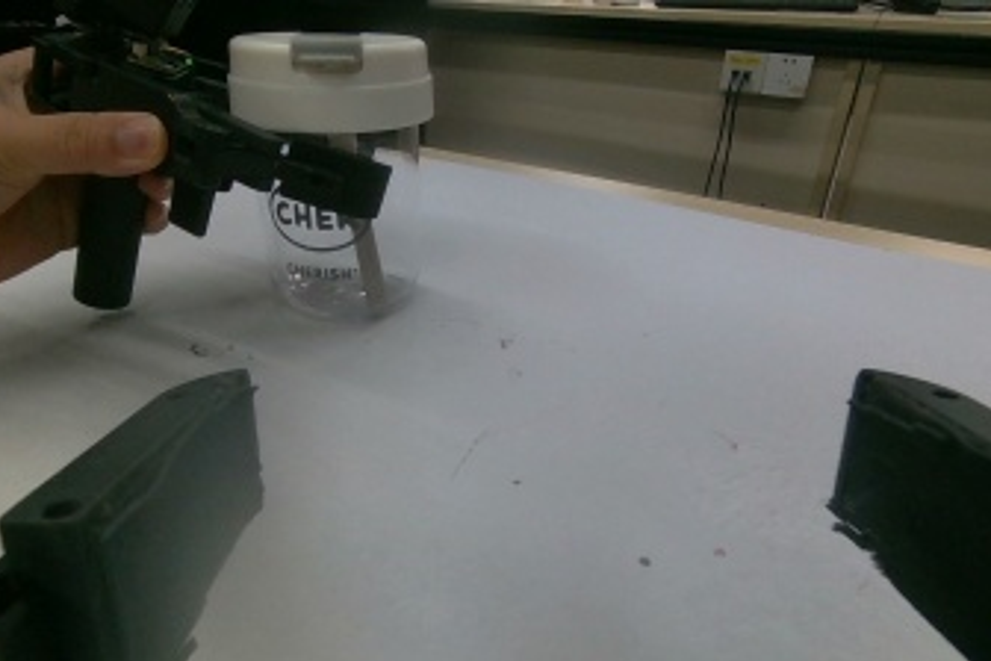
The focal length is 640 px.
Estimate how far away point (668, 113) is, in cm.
143.4
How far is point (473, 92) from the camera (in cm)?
161.2
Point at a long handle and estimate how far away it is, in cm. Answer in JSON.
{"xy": [113, 199], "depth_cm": 25.7}
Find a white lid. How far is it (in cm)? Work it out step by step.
Location: (322, 84)
Edges: (228, 82), (432, 82)
Apparent size = 432 - 228 = 204 px
Real size: about 7.7 cm
Depth = focal length * real size / apparent size = 640 * 7.7 / 204 = 24.2 cm
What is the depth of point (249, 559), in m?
0.176
